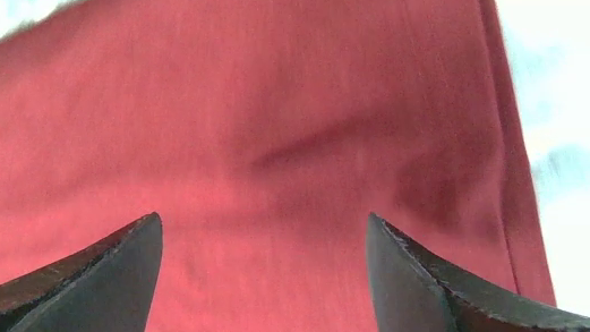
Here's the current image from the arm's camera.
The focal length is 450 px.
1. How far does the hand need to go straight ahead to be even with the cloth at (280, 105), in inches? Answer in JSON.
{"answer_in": 1.7}
